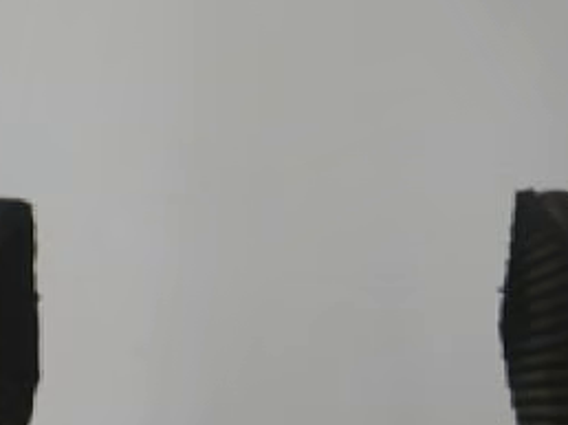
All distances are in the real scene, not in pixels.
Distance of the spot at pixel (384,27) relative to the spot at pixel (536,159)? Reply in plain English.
That's roughly 77 millimeters.

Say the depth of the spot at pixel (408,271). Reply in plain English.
I'd say 364 millimeters.

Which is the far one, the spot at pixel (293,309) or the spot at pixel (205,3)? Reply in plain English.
The spot at pixel (205,3) lies farther out.

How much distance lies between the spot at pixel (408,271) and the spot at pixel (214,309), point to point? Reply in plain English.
Just about 65 millimeters.

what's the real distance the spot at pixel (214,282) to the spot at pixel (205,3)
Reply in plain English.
The distance is about 116 millimeters.

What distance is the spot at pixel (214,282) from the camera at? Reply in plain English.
The camera is 357 millimeters from the spot at pixel (214,282).

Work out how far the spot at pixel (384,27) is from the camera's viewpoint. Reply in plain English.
412 millimeters.

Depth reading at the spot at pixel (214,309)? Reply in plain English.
352 millimeters or so.

